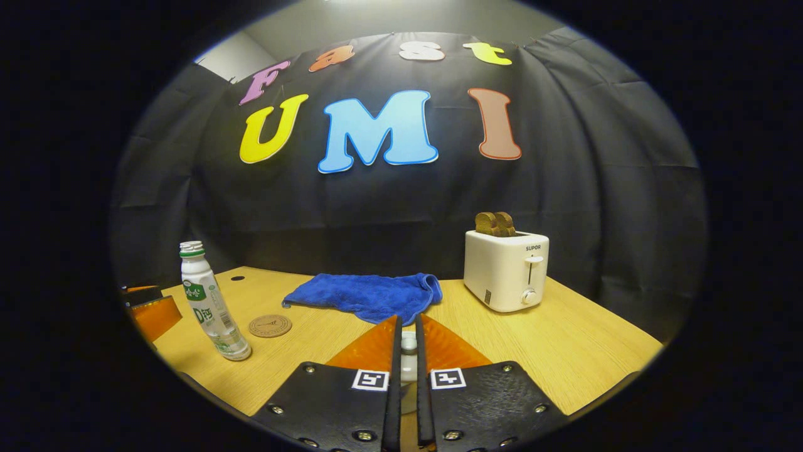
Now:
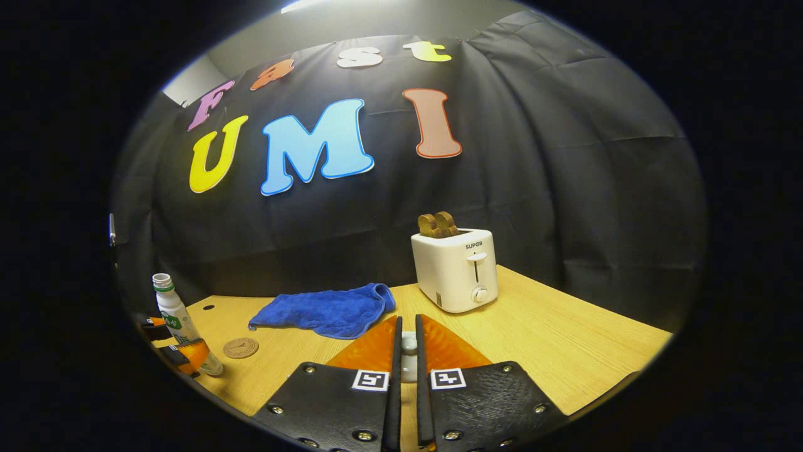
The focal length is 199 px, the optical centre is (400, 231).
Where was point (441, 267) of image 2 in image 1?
[499, 265]
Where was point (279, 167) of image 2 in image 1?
[340, 147]
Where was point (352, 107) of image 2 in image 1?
[419, 98]
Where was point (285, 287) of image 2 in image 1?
[328, 267]
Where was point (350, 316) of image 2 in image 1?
[396, 303]
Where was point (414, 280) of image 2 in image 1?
[460, 276]
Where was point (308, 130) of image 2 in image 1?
[373, 115]
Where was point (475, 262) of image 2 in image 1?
[531, 265]
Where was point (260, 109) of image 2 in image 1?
[320, 90]
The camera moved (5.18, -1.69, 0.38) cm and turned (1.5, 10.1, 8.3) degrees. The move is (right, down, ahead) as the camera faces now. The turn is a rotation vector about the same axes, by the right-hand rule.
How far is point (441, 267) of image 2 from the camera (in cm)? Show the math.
Match in image 1: (499, 265)
Lens distortion: too large to triangulate
Depth by eye ≈ 33.4 cm
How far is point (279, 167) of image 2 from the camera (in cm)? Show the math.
Match in image 1: (340, 147)
Lens distortion: too large to triangulate
Depth by eye ≈ 47.0 cm
